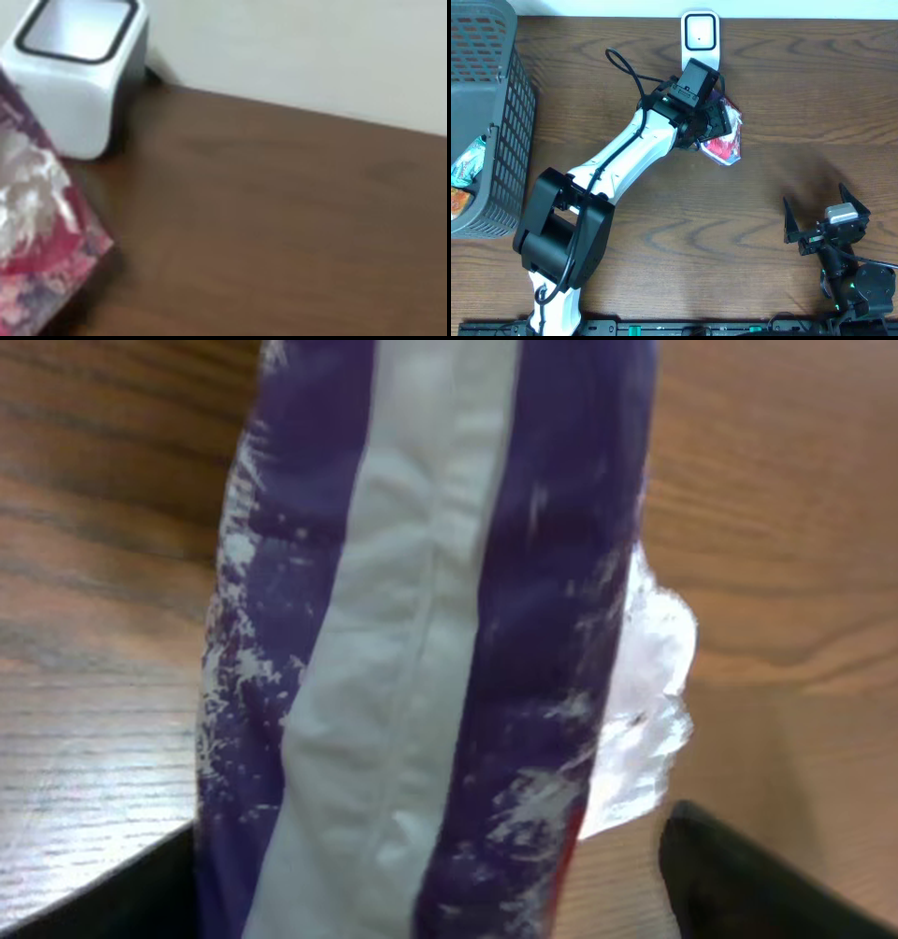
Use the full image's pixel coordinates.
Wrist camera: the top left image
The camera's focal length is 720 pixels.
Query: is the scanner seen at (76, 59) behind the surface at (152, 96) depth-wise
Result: Nope
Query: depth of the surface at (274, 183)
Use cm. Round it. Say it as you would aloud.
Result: Fifty centimetres
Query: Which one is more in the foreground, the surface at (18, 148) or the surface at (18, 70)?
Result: The surface at (18, 148)
